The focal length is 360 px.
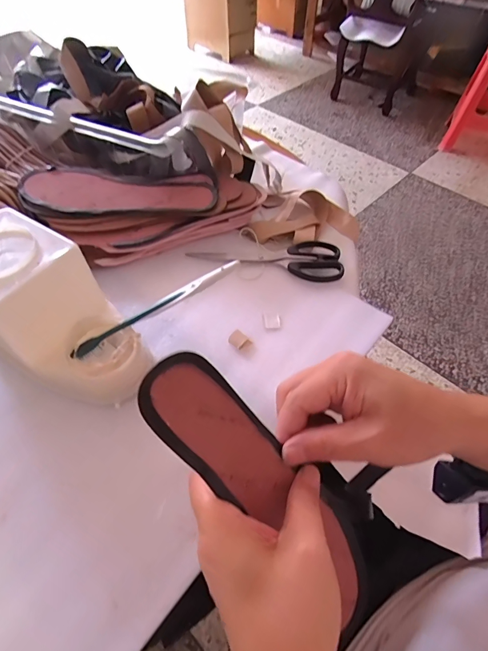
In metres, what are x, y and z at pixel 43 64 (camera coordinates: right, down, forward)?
(-0.327, -0.424, 0.591)

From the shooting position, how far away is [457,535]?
360 mm

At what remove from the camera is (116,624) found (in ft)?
0.853

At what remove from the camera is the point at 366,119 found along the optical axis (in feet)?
6.763

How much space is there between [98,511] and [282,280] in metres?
0.314

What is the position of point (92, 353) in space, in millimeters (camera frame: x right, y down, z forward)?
(-151, 28, 362)

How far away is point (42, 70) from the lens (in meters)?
0.588

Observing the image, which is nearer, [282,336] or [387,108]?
[282,336]

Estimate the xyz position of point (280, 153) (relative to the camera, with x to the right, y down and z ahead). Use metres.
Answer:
(0.066, -0.312, 0.661)

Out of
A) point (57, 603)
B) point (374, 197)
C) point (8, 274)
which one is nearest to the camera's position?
point (57, 603)

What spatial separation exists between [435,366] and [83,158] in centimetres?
114.8

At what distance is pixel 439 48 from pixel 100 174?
8.572ft

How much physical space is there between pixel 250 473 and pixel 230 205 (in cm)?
35.6

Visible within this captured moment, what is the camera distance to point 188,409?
0.230 m

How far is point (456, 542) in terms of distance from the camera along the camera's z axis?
0.357 metres

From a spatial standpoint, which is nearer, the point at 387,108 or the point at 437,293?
the point at 437,293

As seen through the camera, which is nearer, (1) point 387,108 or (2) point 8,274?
(2) point 8,274

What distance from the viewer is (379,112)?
6.880 ft

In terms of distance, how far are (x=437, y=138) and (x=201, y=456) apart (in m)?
2.288

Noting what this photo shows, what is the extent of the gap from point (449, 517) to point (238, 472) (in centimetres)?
26.5

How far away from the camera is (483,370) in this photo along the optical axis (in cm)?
117.2

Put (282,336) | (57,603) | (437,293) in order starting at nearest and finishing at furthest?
1. (57,603)
2. (282,336)
3. (437,293)

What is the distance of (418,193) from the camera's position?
169.3 centimetres
